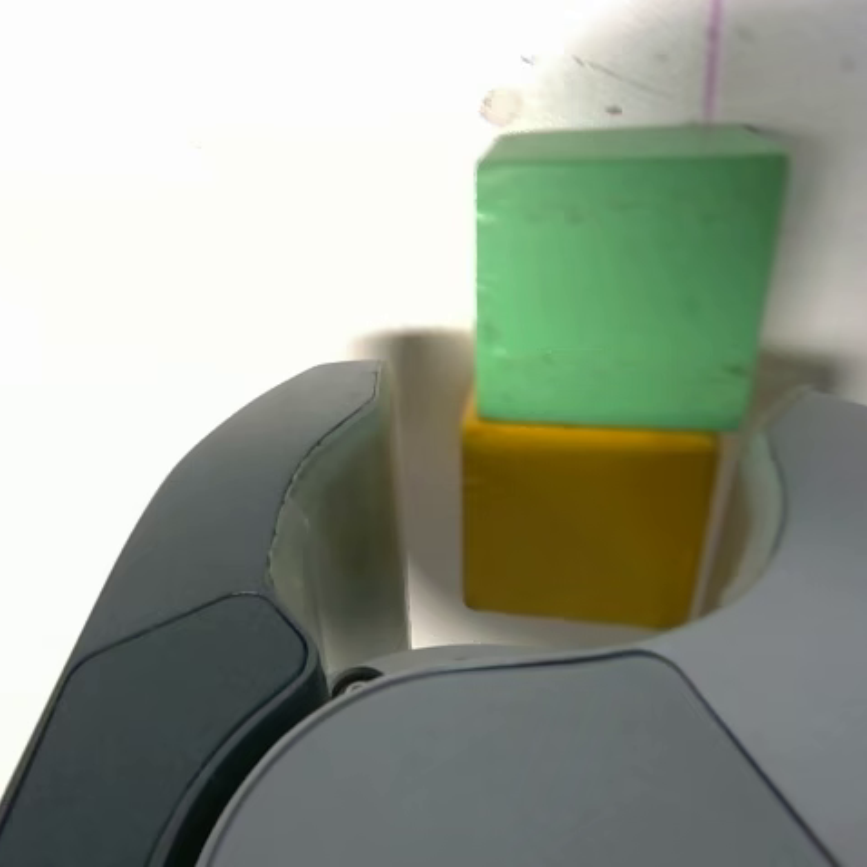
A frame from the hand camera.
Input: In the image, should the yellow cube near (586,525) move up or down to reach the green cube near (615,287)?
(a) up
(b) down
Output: (a)
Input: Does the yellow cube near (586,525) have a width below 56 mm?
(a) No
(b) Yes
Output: (b)
